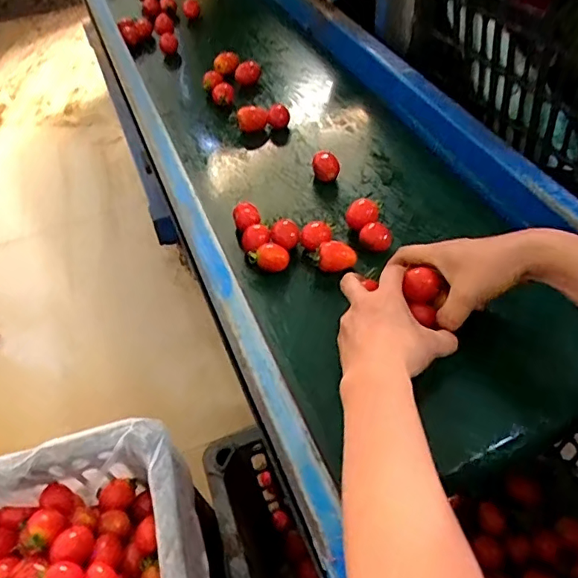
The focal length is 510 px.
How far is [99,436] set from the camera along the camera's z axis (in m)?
0.476

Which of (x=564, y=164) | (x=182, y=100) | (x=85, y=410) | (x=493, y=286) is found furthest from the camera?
(x=85, y=410)

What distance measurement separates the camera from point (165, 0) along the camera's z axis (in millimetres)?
854

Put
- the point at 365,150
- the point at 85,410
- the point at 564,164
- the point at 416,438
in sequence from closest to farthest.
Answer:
the point at 416,438
the point at 564,164
the point at 365,150
the point at 85,410

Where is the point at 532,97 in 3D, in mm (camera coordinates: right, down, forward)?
(265, -209, 552)

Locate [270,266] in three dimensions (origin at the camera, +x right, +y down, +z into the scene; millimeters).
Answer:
(-19, -23, 521)

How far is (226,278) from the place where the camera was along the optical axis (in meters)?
0.461

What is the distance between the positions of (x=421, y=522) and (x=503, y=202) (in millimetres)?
371

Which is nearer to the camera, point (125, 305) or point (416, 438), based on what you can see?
point (416, 438)

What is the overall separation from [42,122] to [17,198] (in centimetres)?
23.6

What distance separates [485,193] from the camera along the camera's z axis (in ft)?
1.797

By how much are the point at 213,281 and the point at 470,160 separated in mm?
310

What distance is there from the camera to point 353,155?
2.039ft

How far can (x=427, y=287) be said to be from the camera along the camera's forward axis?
458 mm

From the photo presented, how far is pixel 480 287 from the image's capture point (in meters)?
0.415

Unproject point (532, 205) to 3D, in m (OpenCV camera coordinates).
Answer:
(0.243, -0.084, 0.507)

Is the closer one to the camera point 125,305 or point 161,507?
point 161,507

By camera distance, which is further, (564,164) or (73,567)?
(564,164)

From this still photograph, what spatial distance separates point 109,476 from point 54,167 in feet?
2.756

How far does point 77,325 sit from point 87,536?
0.524 meters

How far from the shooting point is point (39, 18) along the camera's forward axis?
1422mm

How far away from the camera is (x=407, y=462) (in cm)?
30.4

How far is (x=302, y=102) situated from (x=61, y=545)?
601mm
